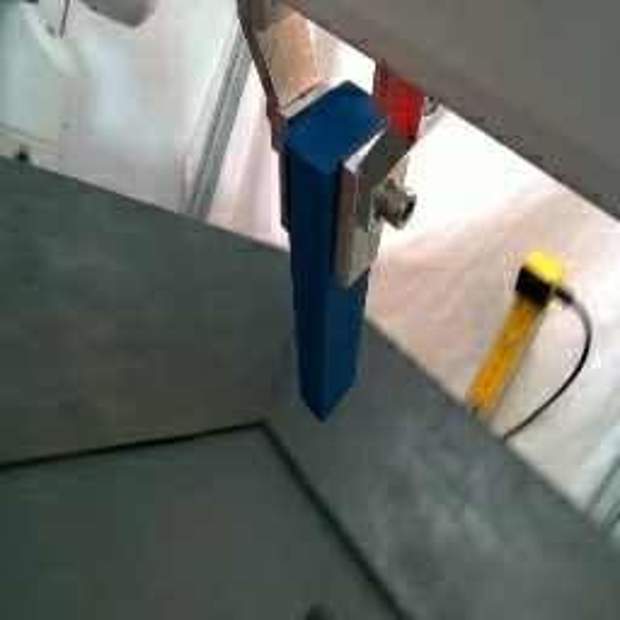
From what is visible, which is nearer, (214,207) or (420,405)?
(420,405)

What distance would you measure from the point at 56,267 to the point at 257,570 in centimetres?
29.1

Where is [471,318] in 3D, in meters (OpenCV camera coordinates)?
(0.262, 0.007, 0.589)

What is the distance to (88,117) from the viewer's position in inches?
32.71

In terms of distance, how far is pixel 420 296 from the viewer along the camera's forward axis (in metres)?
0.632

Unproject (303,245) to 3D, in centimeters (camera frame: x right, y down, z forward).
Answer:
(0.0, -1.8, 13.3)

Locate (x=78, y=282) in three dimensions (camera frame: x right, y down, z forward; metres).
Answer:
(-0.222, -0.023, 0.372)

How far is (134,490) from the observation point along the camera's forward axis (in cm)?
36.0

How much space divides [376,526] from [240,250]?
0.327m

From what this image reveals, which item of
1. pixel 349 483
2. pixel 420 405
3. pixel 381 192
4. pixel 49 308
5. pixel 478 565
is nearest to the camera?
pixel 381 192

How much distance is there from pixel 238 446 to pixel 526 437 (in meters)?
0.407

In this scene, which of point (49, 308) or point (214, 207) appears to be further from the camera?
point (214, 207)

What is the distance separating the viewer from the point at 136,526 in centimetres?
33.3

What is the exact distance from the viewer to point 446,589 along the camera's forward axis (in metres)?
0.400

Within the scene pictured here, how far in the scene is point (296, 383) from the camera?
557mm

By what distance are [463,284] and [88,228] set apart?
0.517m

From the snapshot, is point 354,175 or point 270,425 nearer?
point 354,175

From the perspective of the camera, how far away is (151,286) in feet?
1.414

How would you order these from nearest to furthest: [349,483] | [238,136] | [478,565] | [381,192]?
[381,192] < [478,565] < [349,483] < [238,136]

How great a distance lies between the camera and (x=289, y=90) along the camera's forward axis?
11.6cm

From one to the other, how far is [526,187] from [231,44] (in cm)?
75.0

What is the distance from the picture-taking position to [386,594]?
41.5 cm

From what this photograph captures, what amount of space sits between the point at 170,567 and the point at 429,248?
502 millimetres
